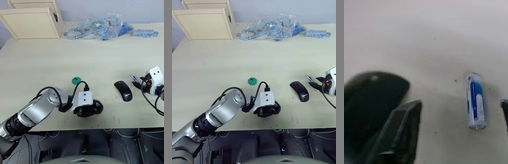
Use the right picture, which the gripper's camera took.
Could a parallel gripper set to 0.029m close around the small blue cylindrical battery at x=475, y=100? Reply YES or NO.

YES

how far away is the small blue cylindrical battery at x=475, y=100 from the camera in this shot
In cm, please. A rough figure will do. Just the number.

12

